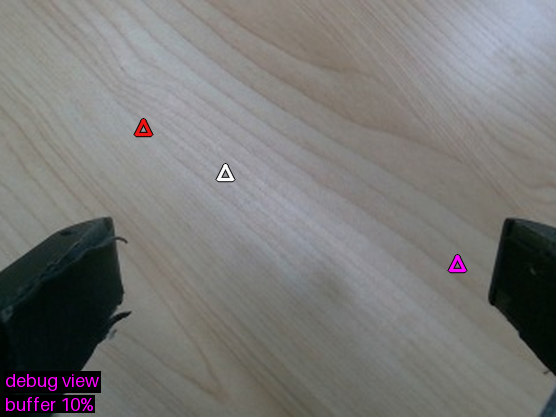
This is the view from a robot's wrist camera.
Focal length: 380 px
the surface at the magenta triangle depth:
152 mm
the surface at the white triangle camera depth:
142 mm
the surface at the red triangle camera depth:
139 mm
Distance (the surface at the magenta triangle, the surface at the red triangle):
134 mm
